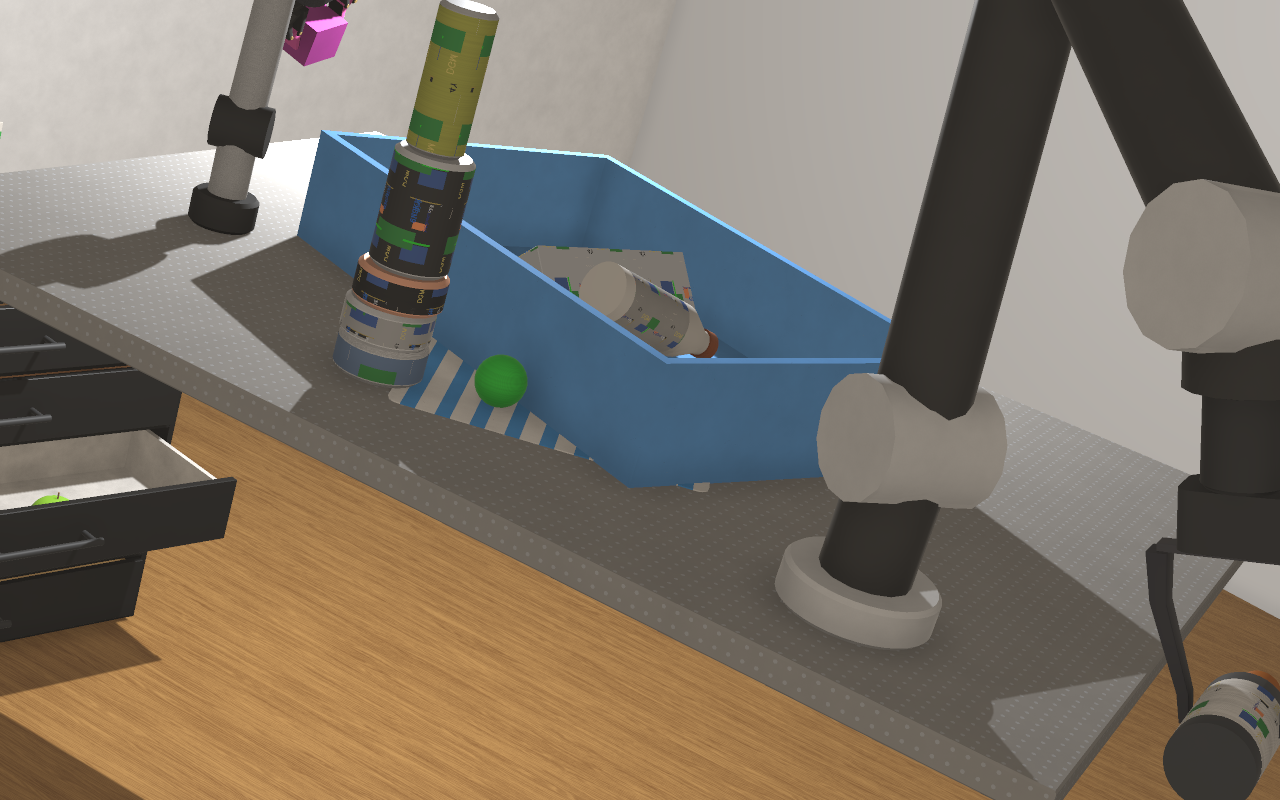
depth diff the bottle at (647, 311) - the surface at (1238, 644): -2.57 m
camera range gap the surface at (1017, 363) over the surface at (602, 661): 1.53 m
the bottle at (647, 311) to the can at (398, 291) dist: 0.25 m
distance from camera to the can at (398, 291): 1.78 m
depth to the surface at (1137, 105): 1.29 m
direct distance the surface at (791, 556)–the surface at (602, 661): 1.93 m
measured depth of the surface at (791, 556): 1.63 m
